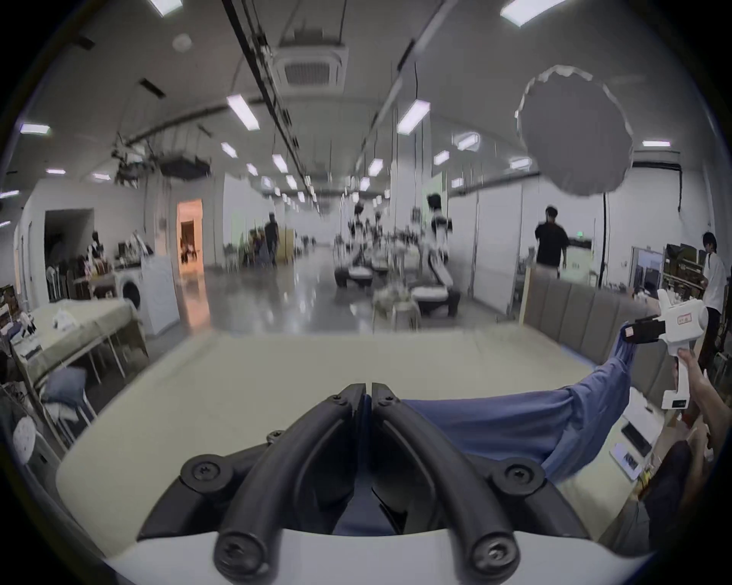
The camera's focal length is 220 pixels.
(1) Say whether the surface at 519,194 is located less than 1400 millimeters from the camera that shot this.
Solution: No
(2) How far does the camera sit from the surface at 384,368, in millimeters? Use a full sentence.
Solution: Measured from the camera, the surface at 384,368 is 786 millimeters away.
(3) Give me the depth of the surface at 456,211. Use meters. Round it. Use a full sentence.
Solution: The distance between the lens and the surface at 456,211 is 3.80 meters.
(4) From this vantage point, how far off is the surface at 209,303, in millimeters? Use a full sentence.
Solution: Measured from the camera, the surface at 209,303 is 2915 millimeters away.
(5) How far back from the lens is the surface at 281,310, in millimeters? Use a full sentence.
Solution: The range from the camera to the surface at 281,310 is 2822 millimeters.
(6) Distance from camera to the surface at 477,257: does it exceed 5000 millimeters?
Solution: No
